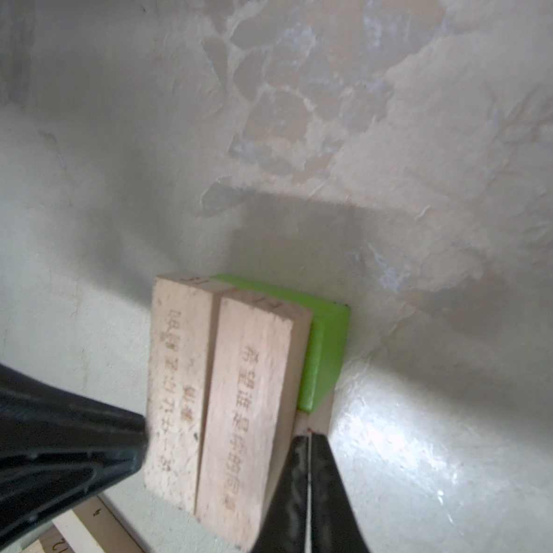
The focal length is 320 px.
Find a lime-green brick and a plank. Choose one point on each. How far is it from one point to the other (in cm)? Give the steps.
Lime-green brick: pixel (340, 313), depth ≈ 11.4 cm
Plank: pixel (263, 325), depth ≈ 9.1 cm
Gap across the image ≈ 2.5 cm
Depth gap = 11.4 - 9.1 = 2.3 cm
Straight-line distance = sqrt(gap across the image^2 + depth gap^2) = sqrt(2.5^2 + 2.3^2) = 3.4 cm
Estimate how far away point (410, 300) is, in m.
0.115
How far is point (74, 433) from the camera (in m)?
0.097
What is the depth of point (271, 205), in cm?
13.4
